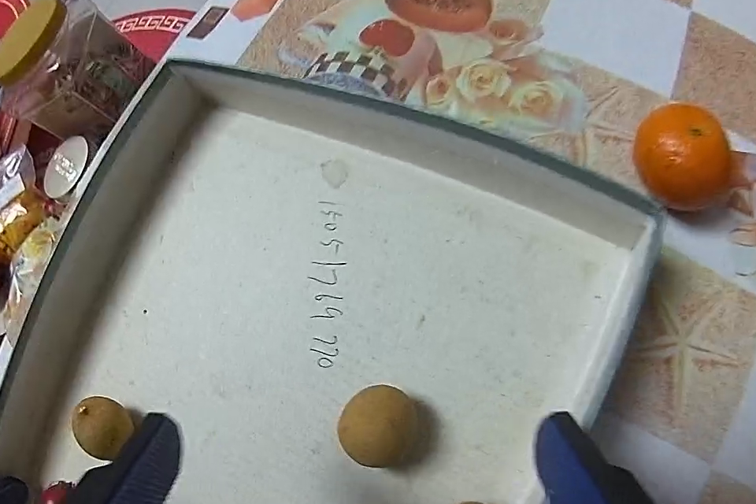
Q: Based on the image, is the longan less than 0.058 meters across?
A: yes
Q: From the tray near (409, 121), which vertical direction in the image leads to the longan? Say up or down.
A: down
